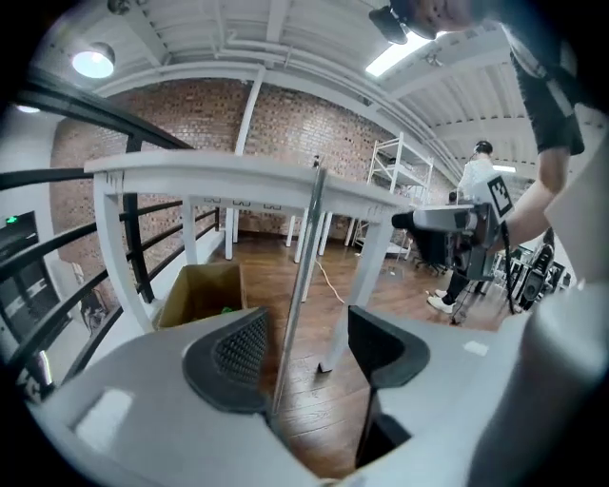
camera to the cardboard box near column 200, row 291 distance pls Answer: 63.9 centimeters.
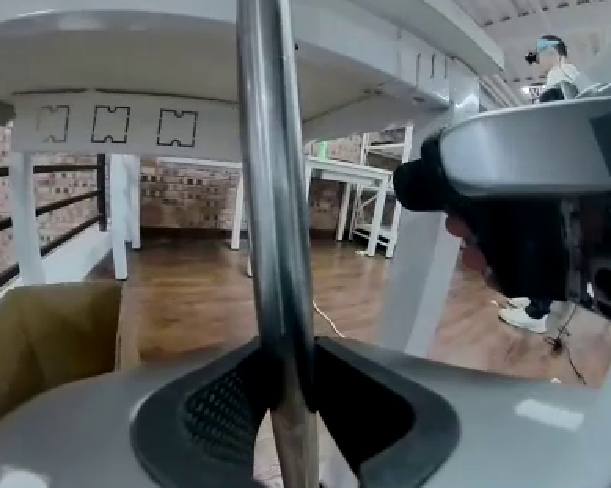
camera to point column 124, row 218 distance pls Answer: 134.2 centimeters.
